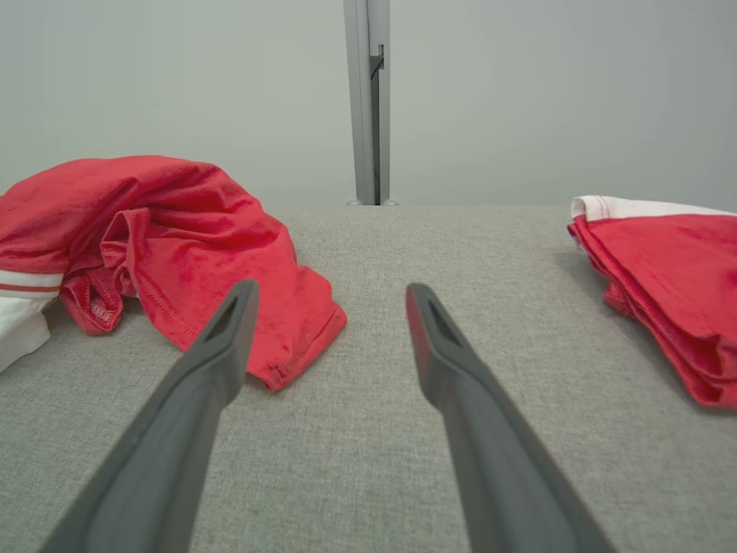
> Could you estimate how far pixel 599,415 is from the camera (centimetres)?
18.7 centimetres
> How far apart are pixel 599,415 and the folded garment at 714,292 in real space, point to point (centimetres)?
10.0 centimetres
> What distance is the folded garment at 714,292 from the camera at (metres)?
0.213 metres
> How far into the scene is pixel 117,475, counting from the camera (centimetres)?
5.5 centimetres
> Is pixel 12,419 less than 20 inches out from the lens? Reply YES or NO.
YES
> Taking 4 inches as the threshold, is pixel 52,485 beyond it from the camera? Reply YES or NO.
YES
